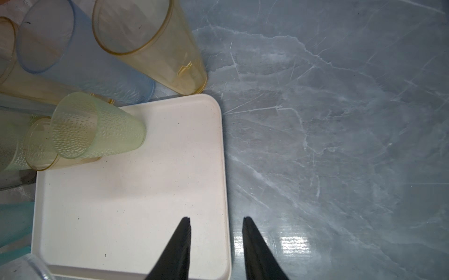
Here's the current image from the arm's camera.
In this photo, of the tray and the tall dimpled green tumbler @ 117,129, the more distant one is the tray.
The estimated width of the tall dimpled green tumbler @ 117,129 is 7 cm.
